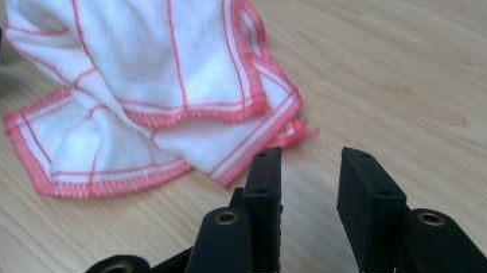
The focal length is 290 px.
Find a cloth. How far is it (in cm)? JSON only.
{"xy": [176, 101], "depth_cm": 15.1}
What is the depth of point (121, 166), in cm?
14.3
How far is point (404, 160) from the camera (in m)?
0.17
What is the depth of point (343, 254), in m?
0.14
